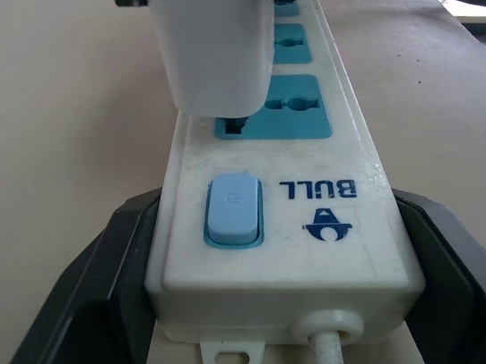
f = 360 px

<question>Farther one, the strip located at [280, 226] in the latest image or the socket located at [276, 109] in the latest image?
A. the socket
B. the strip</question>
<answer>A</answer>
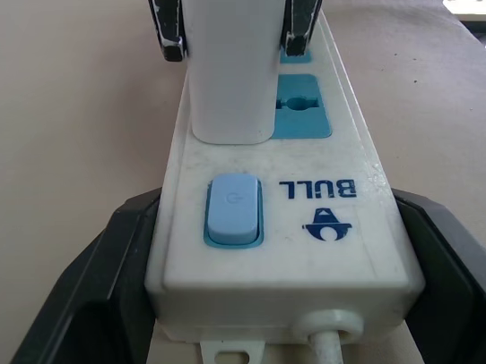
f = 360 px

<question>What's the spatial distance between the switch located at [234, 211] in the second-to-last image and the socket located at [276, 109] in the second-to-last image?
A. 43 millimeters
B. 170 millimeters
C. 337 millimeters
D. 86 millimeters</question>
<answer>A</answer>
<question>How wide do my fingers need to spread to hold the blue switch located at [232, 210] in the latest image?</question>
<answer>12 millimeters</answer>
